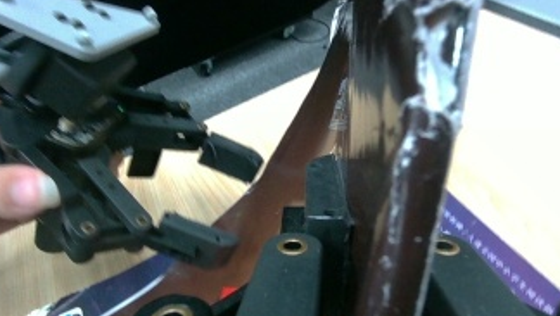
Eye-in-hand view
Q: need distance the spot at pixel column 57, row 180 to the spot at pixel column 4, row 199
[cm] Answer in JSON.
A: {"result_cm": 2}
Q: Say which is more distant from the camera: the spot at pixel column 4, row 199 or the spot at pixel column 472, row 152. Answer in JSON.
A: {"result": "spot at pixel column 472, row 152"}
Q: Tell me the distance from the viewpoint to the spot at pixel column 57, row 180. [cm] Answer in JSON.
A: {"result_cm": 17}
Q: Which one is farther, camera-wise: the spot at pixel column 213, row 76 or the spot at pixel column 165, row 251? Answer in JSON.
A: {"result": "spot at pixel column 213, row 76"}
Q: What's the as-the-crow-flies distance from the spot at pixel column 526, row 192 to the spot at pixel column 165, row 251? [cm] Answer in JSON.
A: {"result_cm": 25}
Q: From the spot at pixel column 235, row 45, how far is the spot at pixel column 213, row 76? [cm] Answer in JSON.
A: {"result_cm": 16}
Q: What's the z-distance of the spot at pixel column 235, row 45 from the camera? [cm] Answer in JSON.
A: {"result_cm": 148}
